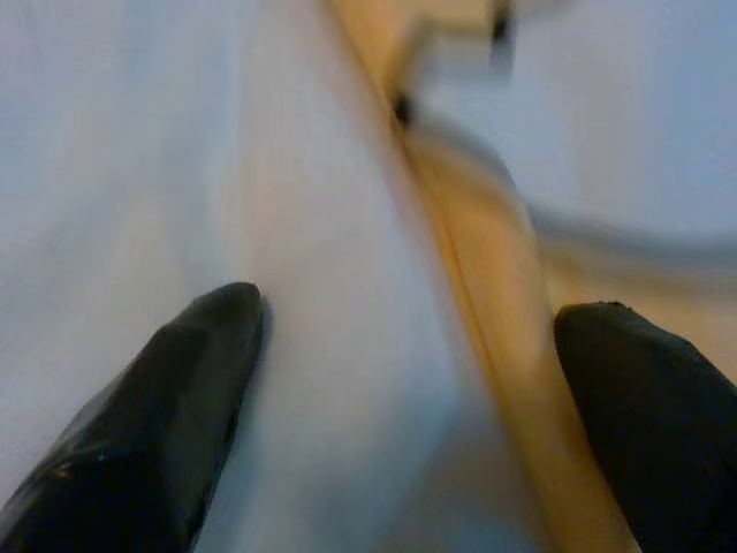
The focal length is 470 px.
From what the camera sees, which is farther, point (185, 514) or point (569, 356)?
point (569, 356)

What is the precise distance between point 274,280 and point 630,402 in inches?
2.89

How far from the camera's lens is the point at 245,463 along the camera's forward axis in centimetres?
8.9

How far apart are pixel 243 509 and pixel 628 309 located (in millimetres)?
83

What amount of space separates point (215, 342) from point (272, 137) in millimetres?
59

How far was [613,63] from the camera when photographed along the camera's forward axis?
110 mm

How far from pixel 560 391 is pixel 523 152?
0.053 meters

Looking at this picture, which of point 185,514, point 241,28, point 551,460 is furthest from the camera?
point 241,28

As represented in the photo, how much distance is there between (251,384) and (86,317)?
40mm

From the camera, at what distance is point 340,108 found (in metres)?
0.115

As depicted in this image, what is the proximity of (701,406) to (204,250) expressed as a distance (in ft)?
0.320

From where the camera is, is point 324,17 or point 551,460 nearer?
point 551,460

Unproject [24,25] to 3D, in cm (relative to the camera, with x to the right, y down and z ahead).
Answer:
(-8.8, -6.3, 11.7)

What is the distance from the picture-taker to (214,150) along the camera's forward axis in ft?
0.375

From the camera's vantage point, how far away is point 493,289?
0.100 m

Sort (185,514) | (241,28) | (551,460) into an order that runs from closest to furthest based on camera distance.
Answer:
(185,514), (551,460), (241,28)

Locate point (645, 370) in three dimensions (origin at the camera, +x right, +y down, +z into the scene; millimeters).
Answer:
(42, 15, 72)

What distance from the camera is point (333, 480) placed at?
0.292 ft

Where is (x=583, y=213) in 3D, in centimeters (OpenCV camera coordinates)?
(4.7, -1.4, 10.4)

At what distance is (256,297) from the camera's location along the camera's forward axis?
10.2cm

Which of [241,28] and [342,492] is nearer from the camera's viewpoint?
[342,492]

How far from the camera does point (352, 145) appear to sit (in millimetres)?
112

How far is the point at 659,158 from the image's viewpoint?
10.5 cm
